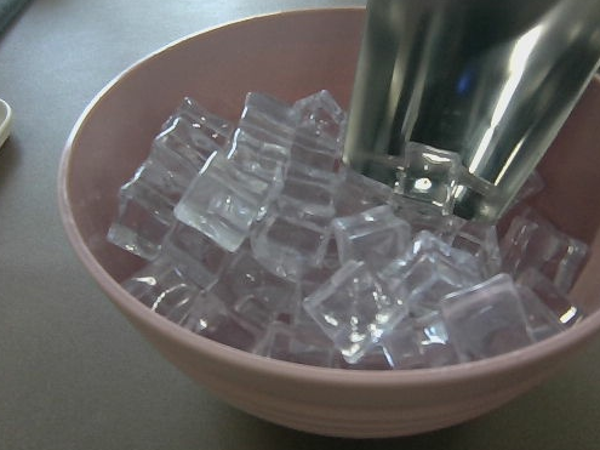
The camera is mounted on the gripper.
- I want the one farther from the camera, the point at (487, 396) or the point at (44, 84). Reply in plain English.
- My answer is the point at (44, 84).
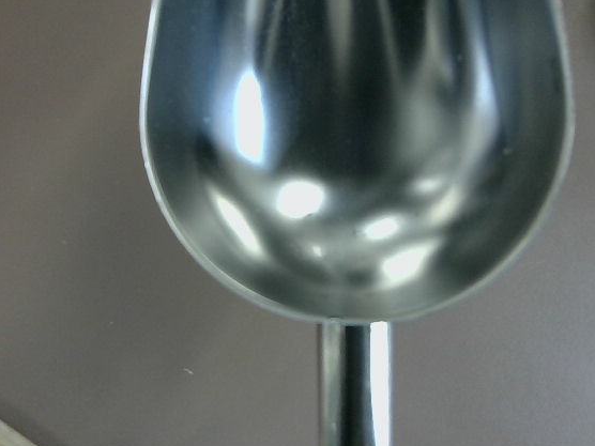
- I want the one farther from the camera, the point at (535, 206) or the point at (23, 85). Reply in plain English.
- My answer is the point at (23, 85).
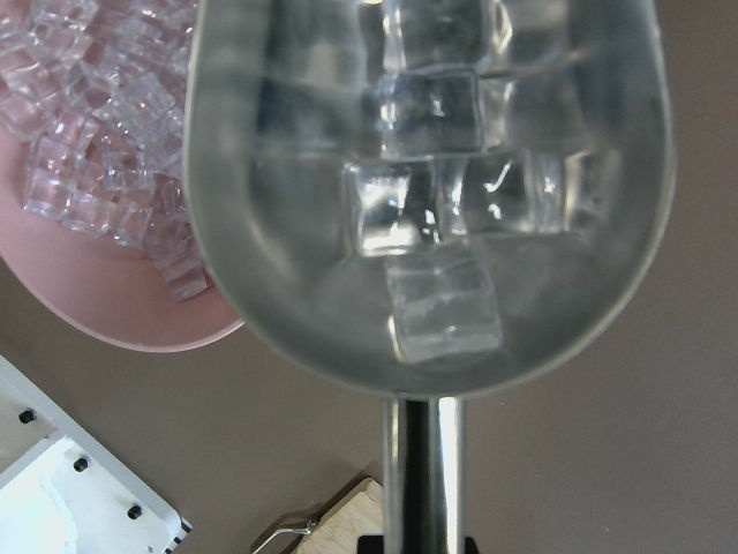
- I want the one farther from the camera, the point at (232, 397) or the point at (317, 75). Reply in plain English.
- My answer is the point at (232, 397).
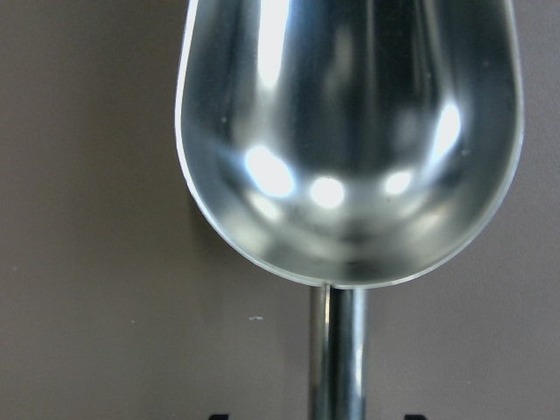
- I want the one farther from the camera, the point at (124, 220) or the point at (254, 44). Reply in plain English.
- My answer is the point at (124, 220).
